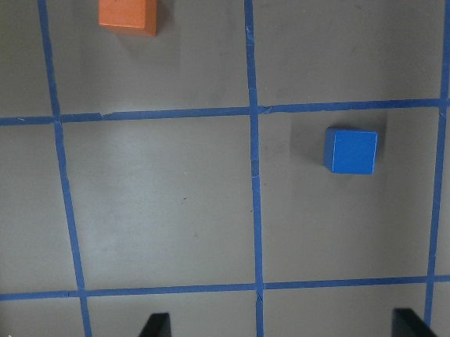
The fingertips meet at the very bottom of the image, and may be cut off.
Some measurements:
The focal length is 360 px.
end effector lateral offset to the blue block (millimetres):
99 to the right
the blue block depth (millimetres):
414
